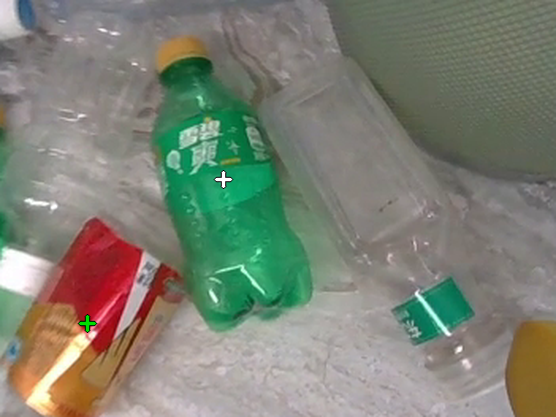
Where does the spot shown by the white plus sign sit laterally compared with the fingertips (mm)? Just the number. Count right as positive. +12
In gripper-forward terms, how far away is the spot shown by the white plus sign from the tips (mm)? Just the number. 191
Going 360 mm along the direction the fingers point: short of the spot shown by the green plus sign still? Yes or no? no
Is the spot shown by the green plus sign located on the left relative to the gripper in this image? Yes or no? yes
